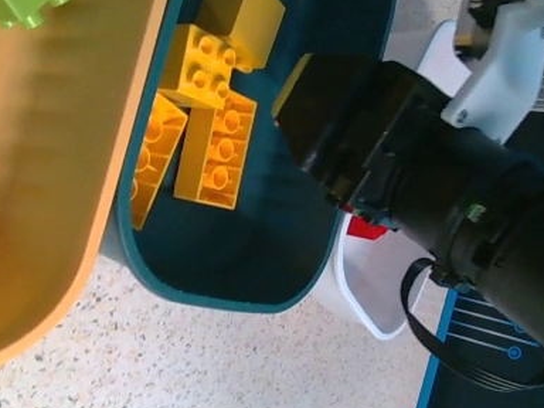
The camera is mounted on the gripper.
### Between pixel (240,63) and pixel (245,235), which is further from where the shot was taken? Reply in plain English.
pixel (245,235)

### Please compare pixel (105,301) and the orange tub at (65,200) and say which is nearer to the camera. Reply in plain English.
Closer: the orange tub at (65,200)

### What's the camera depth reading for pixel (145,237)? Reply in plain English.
30.2 cm.

